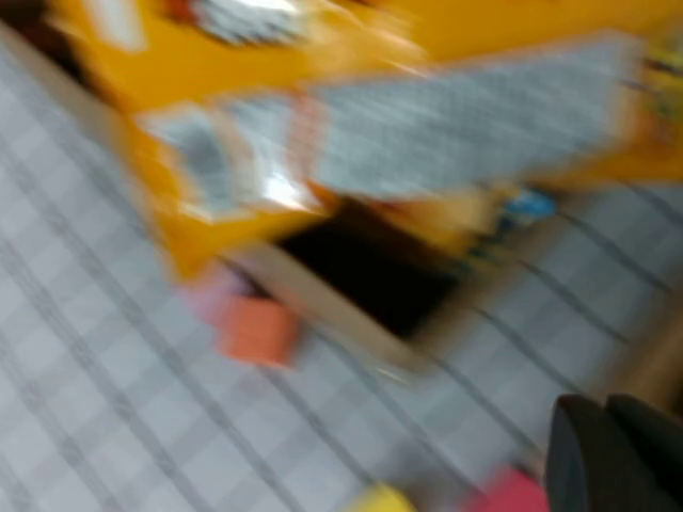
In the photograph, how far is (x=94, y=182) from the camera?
0.459 metres

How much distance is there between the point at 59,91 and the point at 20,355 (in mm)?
182

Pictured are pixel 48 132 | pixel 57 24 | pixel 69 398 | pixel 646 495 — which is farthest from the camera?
pixel 48 132

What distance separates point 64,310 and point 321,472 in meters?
0.200

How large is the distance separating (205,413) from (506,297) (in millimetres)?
195

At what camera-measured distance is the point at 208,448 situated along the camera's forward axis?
38.6 centimetres

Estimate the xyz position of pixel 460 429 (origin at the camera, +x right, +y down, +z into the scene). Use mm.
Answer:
(69, 91, 371)

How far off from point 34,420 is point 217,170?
266 millimetres

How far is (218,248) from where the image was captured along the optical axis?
234 mm

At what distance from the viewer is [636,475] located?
0.089 m

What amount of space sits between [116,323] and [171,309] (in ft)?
0.120

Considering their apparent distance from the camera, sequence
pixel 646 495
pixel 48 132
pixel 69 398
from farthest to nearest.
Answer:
pixel 48 132 > pixel 69 398 > pixel 646 495

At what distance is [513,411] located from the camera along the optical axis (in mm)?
371

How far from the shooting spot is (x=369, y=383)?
0.385 metres

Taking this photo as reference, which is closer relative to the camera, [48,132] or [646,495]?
[646,495]

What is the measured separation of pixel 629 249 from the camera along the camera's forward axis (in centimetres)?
39.1

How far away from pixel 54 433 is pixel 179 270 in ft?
0.728

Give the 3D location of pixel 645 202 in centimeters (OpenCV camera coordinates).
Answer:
(18.6, -4.2, 39.8)

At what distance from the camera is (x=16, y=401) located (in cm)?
41.2

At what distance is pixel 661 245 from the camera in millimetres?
389

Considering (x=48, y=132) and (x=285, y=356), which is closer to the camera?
(x=285, y=356)

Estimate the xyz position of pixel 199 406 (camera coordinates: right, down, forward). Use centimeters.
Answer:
(-8.5, 8.3, 39.4)

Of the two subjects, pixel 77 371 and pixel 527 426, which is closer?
pixel 527 426
